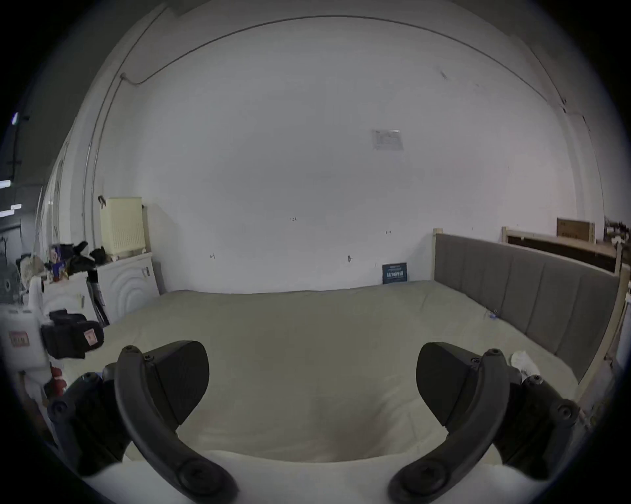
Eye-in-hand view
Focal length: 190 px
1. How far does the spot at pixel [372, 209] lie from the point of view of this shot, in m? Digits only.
1.138
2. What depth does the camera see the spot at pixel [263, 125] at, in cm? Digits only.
108.7
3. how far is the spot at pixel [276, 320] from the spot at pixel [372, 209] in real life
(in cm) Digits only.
85.9
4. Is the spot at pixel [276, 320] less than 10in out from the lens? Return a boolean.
False
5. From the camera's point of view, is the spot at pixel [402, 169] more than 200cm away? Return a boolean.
False
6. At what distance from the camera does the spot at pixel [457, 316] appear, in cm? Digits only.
58.4
